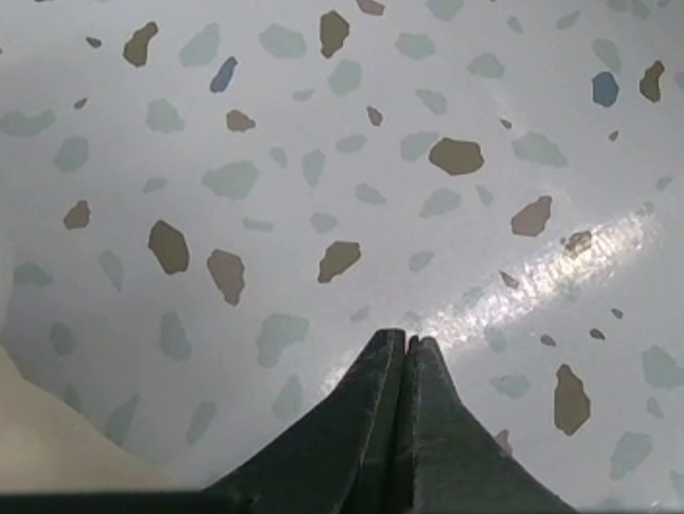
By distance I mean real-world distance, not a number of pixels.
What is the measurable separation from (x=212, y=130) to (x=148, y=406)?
4.03 inches

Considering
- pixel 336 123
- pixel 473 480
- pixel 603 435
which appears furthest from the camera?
pixel 336 123

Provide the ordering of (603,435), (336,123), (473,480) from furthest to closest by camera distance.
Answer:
(336,123) → (603,435) → (473,480)

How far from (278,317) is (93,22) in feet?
0.444

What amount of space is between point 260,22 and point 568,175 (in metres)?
0.137

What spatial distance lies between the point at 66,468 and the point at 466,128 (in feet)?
0.654

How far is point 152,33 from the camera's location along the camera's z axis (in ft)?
0.989

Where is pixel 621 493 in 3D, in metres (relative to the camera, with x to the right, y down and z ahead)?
(0.101, 0.086, 0.267)

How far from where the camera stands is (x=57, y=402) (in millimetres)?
161

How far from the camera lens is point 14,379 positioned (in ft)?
0.521

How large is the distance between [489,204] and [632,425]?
0.099 meters

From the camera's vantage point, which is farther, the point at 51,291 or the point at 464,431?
the point at 51,291

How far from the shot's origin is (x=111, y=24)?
0.302 m

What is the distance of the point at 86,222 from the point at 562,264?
0.177 metres

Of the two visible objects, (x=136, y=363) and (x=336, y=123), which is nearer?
(x=136, y=363)

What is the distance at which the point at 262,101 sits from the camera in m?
0.296

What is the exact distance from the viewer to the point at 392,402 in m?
0.106

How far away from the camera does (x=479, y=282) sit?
0.928ft

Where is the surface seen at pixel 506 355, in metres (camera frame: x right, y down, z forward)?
(0.061, 0.037, 0.277)

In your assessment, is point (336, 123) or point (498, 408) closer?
point (498, 408)

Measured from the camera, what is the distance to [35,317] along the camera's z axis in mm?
277

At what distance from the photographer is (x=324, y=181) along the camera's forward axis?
290mm

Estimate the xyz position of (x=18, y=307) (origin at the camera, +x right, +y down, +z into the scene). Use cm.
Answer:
(-11.0, 1.7, 27.8)
